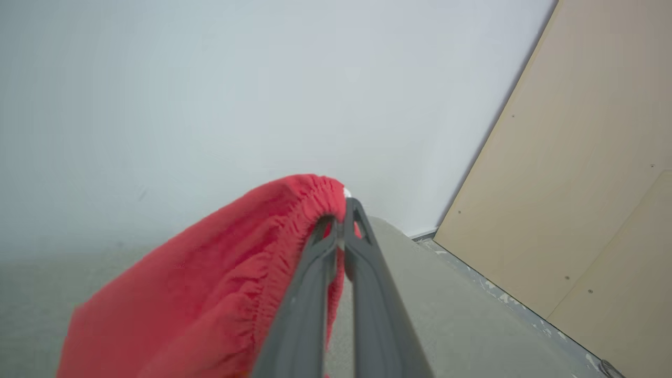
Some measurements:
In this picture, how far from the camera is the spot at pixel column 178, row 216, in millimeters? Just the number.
479

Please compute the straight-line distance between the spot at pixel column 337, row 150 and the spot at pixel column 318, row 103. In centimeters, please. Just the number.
13.9

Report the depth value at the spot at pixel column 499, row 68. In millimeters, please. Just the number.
993

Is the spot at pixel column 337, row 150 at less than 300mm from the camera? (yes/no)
no

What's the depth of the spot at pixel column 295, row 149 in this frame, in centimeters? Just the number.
58.3

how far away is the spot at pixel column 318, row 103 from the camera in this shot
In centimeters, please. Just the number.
56.5

